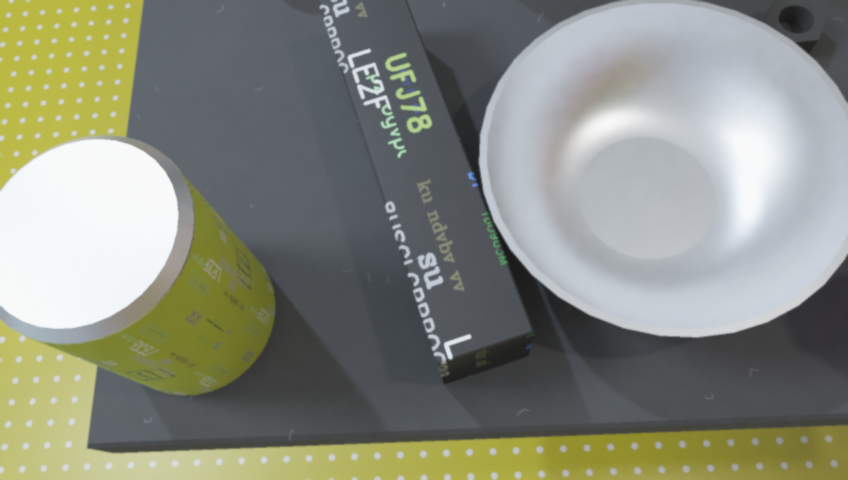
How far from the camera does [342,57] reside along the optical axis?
0.338 m

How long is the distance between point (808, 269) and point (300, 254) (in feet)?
0.715

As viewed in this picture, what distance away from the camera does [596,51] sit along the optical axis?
1.138 ft

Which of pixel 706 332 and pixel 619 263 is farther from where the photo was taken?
pixel 619 263

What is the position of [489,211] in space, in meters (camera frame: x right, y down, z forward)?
(0.031, -0.013, 0.355)

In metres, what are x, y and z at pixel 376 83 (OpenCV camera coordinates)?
(-0.021, -0.069, 0.331)

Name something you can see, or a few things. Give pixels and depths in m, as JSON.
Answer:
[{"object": "box", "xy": [428, 190], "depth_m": 0.311}, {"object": "bowl", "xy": [670, 167], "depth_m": 0.351}]

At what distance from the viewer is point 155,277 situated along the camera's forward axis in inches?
9.32

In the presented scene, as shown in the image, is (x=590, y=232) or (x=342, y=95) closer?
(x=590, y=232)

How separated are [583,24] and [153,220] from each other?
0.204 meters

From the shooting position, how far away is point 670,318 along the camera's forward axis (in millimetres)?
304

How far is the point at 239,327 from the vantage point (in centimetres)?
30.1

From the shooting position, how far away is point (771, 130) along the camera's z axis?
0.336m

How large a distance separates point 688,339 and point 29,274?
25.8 cm

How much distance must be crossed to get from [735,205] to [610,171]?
0.058m

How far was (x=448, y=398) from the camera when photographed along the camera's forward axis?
1.067 ft

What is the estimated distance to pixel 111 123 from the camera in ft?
3.749

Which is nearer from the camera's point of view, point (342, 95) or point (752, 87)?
point (752, 87)
